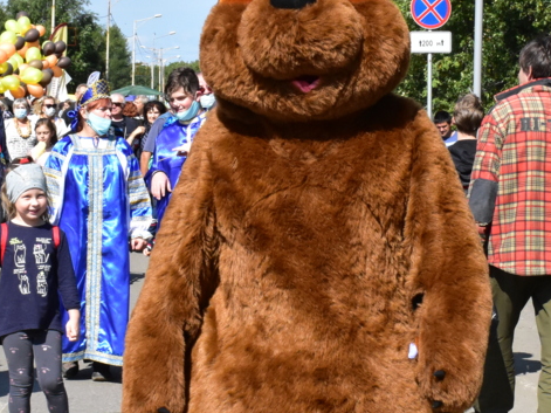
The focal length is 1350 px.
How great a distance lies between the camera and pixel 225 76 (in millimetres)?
3534

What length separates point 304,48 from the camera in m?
3.38

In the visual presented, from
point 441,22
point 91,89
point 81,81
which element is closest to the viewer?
point 91,89

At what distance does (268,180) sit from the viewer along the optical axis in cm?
358

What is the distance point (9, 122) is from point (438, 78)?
20301mm

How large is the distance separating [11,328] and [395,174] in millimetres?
3439

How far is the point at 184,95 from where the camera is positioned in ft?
31.1

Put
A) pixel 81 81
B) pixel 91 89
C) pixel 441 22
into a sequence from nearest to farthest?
1. pixel 91 89
2. pixel 441 22
3. pixel 81 81

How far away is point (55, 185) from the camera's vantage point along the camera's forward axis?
26.3ft

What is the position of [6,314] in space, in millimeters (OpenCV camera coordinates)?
(-1307, 524, 6615)

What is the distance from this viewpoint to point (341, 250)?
3.55 metres

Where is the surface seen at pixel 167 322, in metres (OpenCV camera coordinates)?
(-0.28, 0.31, 3.58)

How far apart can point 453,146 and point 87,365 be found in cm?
294

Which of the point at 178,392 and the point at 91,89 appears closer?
the point at 178,392

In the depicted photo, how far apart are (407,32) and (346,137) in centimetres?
32

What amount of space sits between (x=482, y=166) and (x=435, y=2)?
14.1 m

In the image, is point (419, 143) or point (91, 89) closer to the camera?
point (419, 143)

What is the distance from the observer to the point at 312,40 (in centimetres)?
338

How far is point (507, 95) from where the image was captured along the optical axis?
22.0 feet

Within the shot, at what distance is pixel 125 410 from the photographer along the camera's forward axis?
3.54 m

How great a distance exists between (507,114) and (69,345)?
327cm

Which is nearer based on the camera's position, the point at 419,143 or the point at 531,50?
the point at 419,143

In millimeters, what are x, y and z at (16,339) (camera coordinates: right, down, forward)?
(-1263, 653, 6645)
